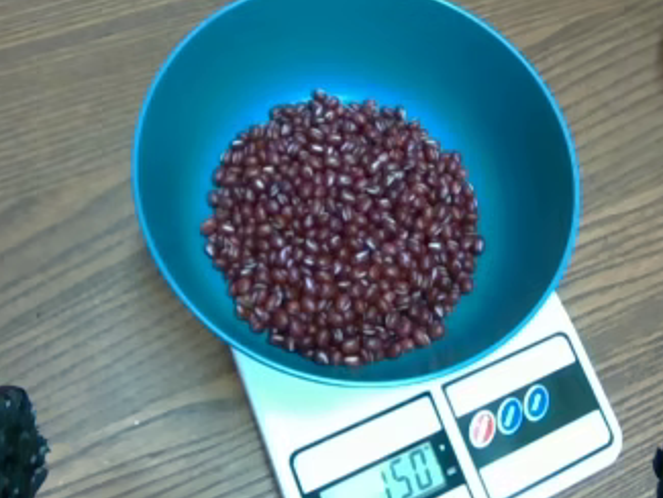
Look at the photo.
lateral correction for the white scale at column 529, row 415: right
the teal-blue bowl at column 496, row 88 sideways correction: 0.057 meters to the right
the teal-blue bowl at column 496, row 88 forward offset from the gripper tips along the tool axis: 0.209 meters
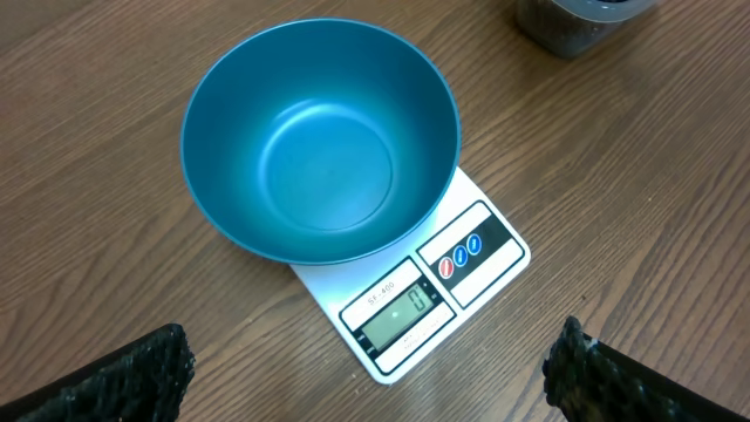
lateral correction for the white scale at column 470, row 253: right
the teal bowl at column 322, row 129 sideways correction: 0.042 meters to the left
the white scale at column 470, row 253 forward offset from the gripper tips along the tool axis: 0.174 meters
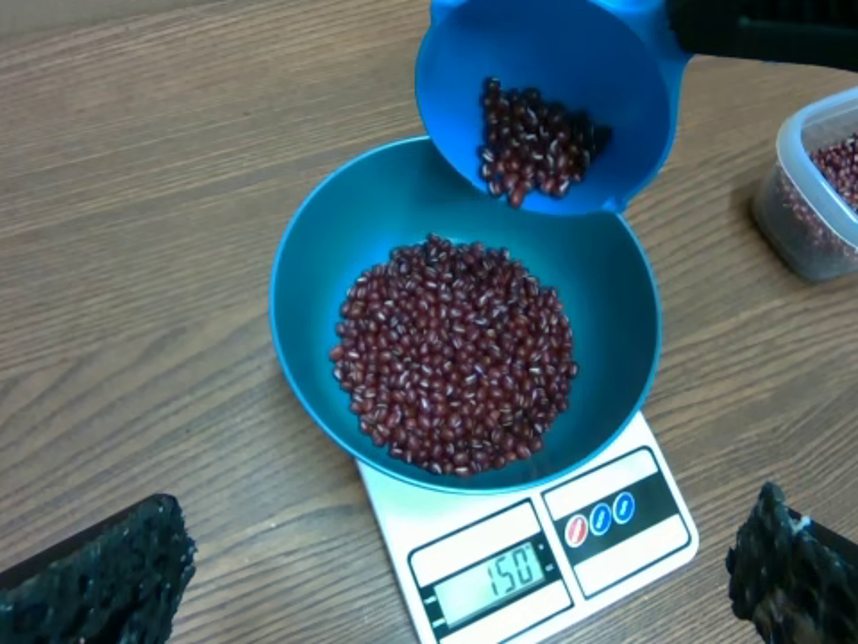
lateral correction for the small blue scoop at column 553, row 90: right
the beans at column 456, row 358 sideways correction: 0.008 meters to the left
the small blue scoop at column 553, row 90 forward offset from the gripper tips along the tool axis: 0.156 meters
